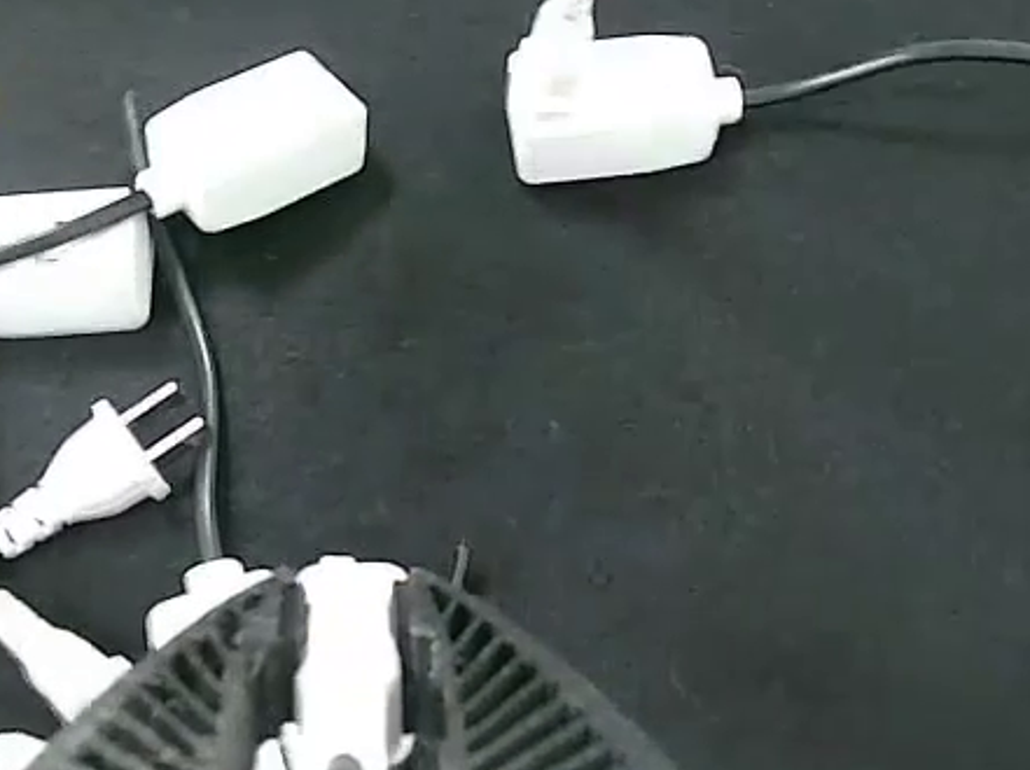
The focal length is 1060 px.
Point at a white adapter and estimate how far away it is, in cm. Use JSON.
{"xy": [615, 108], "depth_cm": 25.7}
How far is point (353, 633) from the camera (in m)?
0.126
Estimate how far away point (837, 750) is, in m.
0.209
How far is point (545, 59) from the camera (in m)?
0.256
